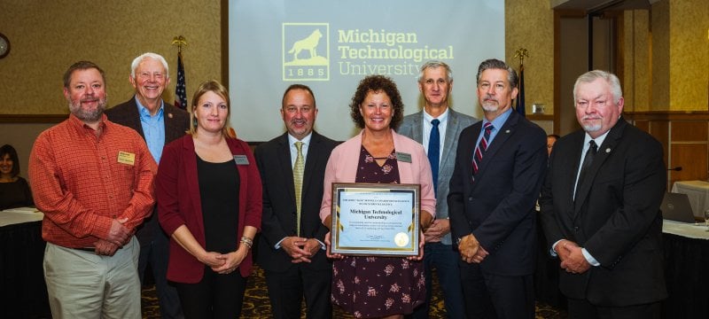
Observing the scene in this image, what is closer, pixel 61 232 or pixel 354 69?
pixel 61 232

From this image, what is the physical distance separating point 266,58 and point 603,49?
549 centimetres

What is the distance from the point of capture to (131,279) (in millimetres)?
2980

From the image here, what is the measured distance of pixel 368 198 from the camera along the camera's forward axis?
9.22 feet

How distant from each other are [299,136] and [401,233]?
0.89m

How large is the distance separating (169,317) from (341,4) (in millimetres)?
5289

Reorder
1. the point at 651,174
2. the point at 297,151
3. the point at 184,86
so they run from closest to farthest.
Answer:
the point at 651,174
the point at 297,151
the point at 184,86

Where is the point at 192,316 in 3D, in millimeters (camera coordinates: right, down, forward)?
(-784, 763, 2758)

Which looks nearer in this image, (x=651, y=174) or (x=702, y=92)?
(x=651, y=174)

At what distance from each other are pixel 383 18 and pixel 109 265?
5.74m

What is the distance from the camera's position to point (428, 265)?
3354 millimetres

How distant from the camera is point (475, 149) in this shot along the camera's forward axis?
3.10 m

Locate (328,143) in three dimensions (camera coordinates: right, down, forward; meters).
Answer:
(-0.15, -0.09, 3.32)

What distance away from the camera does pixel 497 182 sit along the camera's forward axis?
295cm

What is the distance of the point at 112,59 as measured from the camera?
8.00m

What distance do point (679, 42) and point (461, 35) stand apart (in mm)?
3431

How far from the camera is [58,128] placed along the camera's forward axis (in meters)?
2.82

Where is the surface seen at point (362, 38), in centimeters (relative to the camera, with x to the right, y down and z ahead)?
(10, -165, 773)

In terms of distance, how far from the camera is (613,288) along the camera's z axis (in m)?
2.54

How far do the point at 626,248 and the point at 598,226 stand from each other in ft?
0.50

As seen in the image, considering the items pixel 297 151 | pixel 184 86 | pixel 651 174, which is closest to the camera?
pixel 651 174

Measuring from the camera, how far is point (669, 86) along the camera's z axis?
8516 mm

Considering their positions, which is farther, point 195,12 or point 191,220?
point 195,12
